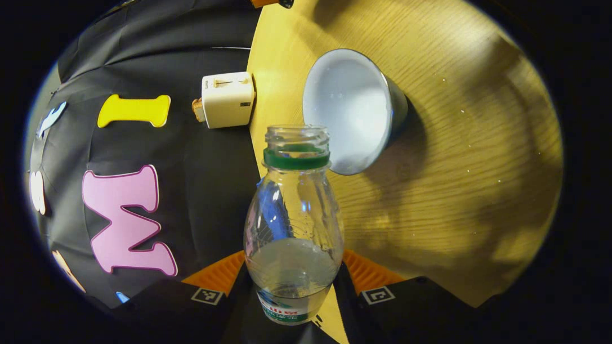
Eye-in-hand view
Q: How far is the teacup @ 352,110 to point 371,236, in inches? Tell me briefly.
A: Going straight from the teacup @ 352,110 to point 371,236 covers 5.1 in.
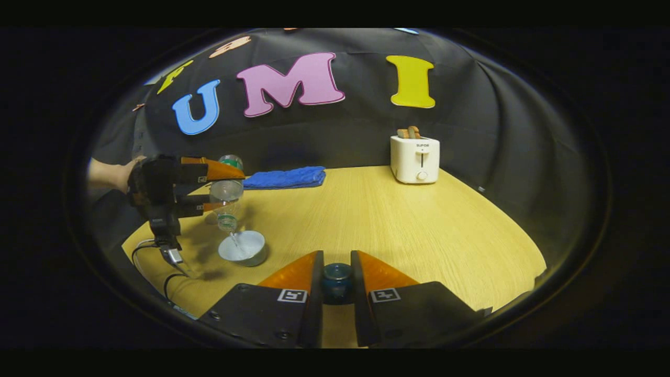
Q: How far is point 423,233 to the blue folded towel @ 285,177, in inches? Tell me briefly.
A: Going straight from point 423,233 to the blue folded towel @ 285,177 covers 19.3 in.
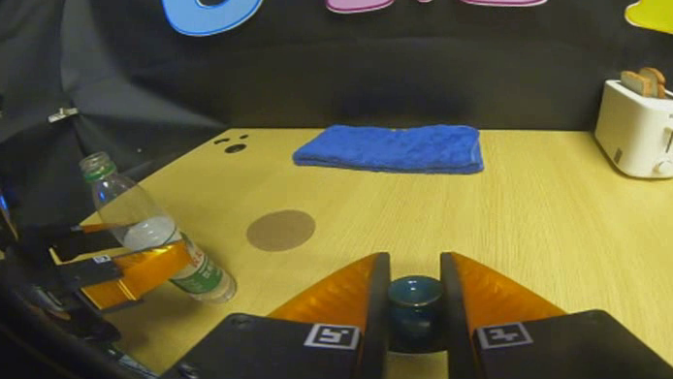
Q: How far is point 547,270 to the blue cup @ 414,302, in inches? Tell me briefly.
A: Going straight from point 547,270 to the blue cup @ 414,302 covers 9.7 in.
